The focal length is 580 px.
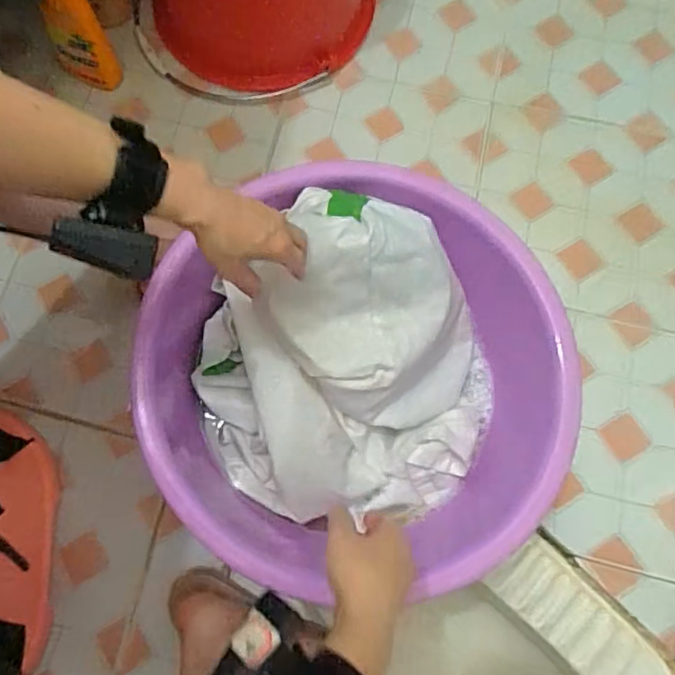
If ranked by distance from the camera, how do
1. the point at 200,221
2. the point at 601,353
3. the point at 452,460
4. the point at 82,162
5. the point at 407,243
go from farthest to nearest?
the point at 601,353 → the point at 452,460 → the point at 407,243 → the point at 200,221 → the point at 82,162

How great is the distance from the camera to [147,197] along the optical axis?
37.9cm

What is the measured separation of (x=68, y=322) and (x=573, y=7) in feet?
3.074

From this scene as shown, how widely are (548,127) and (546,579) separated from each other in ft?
2.074

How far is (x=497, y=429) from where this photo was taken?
2.353 feet

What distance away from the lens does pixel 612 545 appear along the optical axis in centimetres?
76.3

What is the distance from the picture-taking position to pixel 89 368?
29.17 inches

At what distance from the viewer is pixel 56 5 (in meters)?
0.670

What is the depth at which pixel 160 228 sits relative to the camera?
0.654 metres

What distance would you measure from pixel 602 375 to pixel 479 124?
404 mm

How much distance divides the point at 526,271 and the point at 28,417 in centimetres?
63.3

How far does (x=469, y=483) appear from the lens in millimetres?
704

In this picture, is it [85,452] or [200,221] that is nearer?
[200,221]

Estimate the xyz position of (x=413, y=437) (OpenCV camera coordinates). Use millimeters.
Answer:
(82, 112, 699)

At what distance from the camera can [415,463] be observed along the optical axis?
66.5 cm

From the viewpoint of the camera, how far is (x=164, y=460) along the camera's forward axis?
1.966 ft

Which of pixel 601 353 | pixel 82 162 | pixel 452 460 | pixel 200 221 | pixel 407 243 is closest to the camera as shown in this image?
pixel 82 162

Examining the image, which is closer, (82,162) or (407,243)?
(82,162)

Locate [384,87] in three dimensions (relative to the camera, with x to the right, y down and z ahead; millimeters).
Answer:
(69, -392, 879)

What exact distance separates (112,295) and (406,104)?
52.4cm

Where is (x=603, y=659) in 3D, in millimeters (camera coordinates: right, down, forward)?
(296, 363, 738)

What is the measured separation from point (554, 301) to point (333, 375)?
0.257 meters

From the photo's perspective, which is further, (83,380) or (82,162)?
(83,380)
